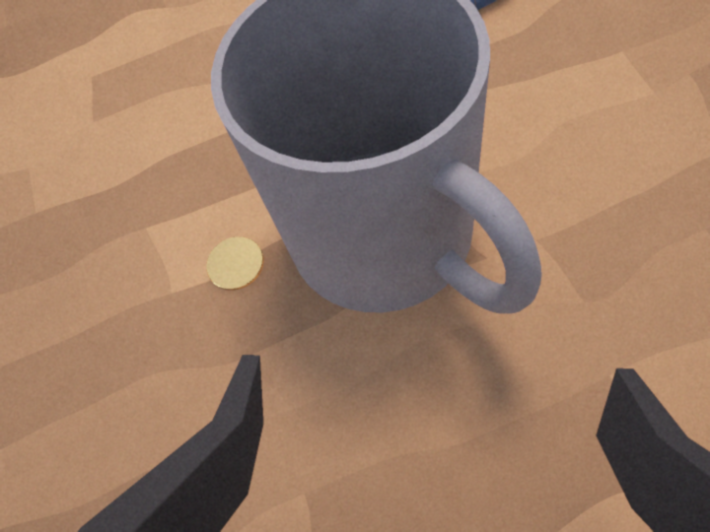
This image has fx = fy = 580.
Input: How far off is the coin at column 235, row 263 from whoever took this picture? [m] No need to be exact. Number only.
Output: 0.25
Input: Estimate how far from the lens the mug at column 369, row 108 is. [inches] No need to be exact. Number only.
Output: 9
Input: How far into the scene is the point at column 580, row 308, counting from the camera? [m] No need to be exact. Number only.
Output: 0.22
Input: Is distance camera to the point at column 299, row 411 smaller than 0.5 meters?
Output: yes
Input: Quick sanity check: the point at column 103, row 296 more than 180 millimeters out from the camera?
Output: yes
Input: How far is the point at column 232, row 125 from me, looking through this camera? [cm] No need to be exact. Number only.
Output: 16
